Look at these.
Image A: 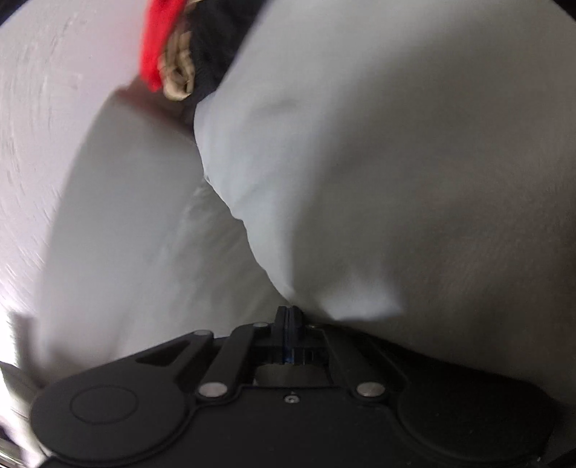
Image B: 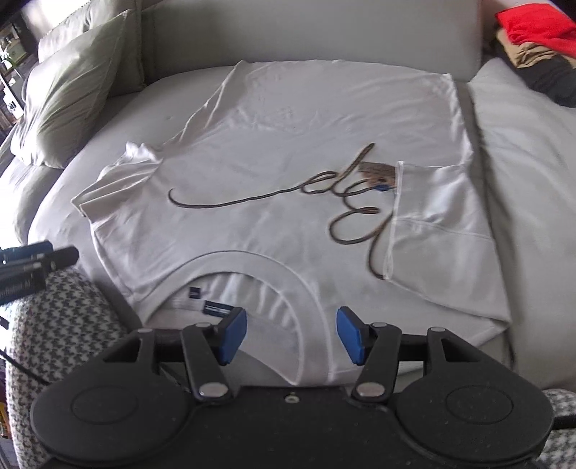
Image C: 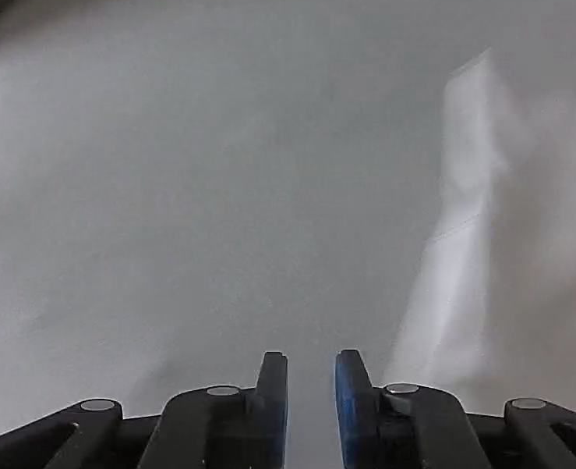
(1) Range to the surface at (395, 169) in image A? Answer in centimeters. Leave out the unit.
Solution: 7.9
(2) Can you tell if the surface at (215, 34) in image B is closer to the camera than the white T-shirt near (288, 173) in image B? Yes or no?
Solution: No.
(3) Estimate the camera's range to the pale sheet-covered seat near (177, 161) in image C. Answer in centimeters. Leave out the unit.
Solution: 33.6
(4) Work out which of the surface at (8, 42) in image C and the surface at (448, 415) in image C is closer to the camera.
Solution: surface at (448, 415) in image C
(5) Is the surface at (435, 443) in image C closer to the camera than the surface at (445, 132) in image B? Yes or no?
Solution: Yes.
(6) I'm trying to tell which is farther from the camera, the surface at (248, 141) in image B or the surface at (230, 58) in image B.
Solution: surface at (230, 58) in image B
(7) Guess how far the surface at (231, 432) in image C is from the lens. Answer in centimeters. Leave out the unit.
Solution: 9.5
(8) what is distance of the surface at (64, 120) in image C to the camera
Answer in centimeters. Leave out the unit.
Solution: 36.9
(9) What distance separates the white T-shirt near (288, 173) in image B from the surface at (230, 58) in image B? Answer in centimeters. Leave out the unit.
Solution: 49.2
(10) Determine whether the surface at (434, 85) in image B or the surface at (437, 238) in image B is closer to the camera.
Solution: surface at (437, 238) in image B
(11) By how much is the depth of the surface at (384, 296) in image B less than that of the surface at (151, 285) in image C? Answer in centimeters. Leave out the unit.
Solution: 8.7
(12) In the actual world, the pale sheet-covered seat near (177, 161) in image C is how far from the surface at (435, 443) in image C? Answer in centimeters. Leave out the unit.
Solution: 27.7
